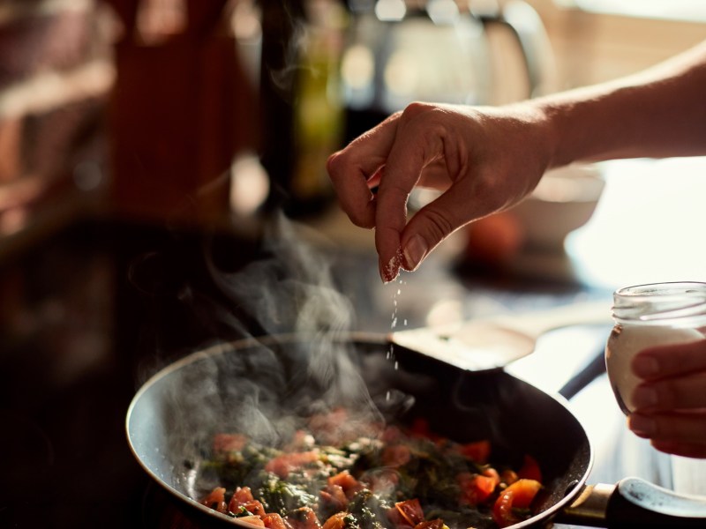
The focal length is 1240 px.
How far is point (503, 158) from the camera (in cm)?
66.3
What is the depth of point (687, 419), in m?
0.586
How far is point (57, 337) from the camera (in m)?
0.875
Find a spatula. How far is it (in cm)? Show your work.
Location: (497, 335)
Endpoints: (393, 344), (610, 314)
Span in the image = √((610 - 393)² + (344 - 314)²) = 219 px
True span ≈ 13.5 cm
Depth = focal length × true span / span in the image = 1240 × 13.5 / 219 = 76.4 cm
